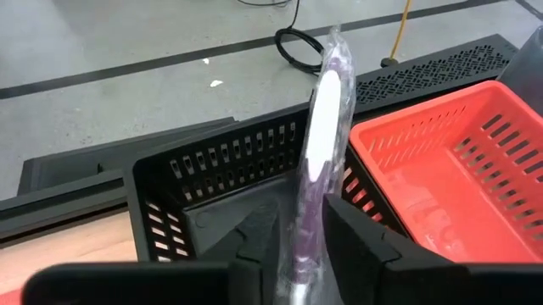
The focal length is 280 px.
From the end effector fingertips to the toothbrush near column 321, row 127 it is 0.046 m.
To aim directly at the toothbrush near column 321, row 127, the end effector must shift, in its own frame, up.
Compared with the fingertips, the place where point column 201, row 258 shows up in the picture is lower.
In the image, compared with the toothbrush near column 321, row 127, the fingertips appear lower.
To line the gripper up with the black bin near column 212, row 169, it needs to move 0.045 m to the left.
